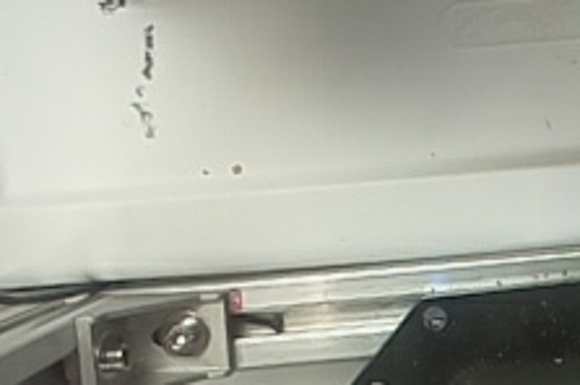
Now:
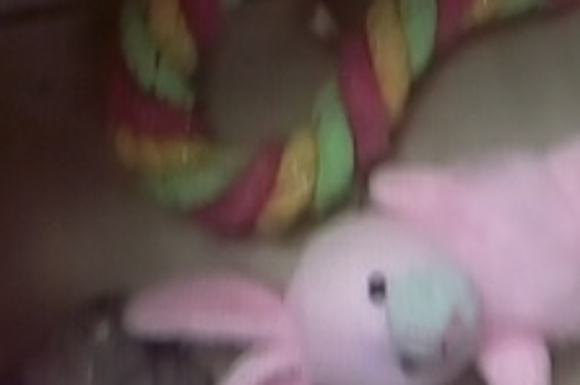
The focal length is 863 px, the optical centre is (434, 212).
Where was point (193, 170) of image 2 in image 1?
out of view
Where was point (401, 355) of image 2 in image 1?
out of view
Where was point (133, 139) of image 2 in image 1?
out of view
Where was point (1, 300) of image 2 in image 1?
out of view
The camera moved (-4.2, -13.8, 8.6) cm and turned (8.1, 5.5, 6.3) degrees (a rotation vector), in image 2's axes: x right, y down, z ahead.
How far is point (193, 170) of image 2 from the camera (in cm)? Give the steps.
Same point in image 1: out of view, so can't triangulate
Depth by eye ≈ 17.4 cm
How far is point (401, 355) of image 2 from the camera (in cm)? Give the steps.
Same point in image 1: out of view, so can't triangulate
Depth by eye ≈ 15.4 cm
